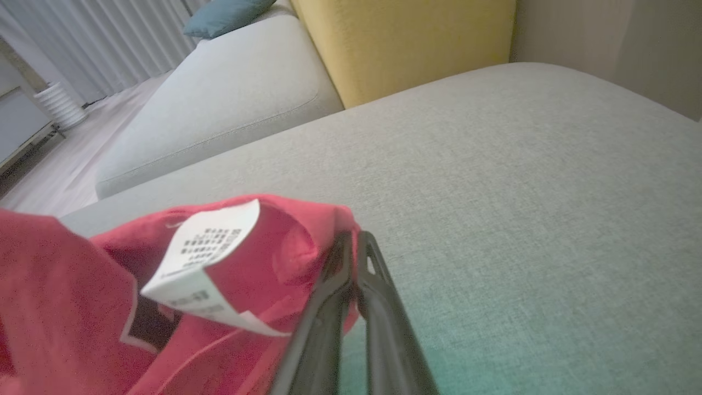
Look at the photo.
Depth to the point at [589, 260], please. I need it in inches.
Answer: Depth: 6.0 in.
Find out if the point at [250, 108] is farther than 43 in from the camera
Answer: No.
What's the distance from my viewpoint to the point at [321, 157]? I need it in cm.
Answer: 28.3 cm or so.
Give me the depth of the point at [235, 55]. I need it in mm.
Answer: Somewhere near 849 mm.
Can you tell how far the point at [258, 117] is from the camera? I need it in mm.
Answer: 524 mm.
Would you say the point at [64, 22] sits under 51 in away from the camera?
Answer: No.
